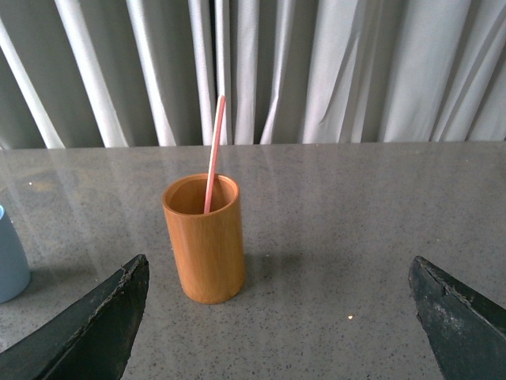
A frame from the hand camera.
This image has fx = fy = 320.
Ignoring sideways offset, the blue cup located at (14, 271) is ahead of the fingertips along the tool axis by 20cm.
The side of the gripper that the blue cup located at (14, 271) is on is the left.
